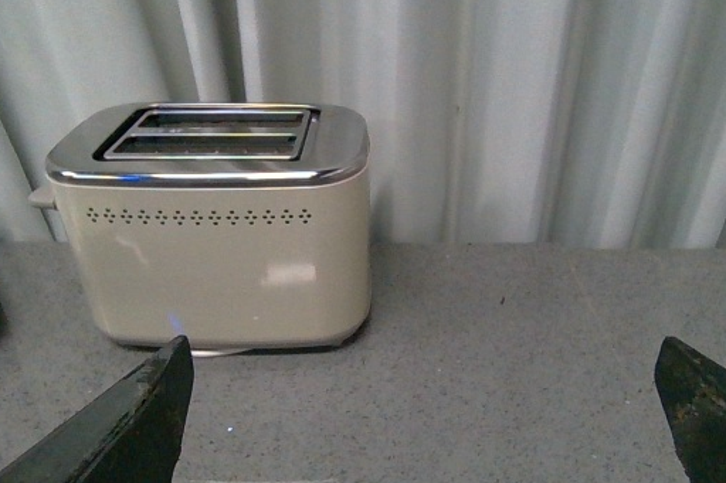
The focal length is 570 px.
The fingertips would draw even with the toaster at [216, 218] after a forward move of 29 cm.
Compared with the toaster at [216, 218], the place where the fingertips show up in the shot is lower.
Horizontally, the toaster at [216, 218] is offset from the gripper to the left.
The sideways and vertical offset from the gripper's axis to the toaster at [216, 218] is 12 cm to the left and 14 cm down.
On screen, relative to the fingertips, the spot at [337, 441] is lower.
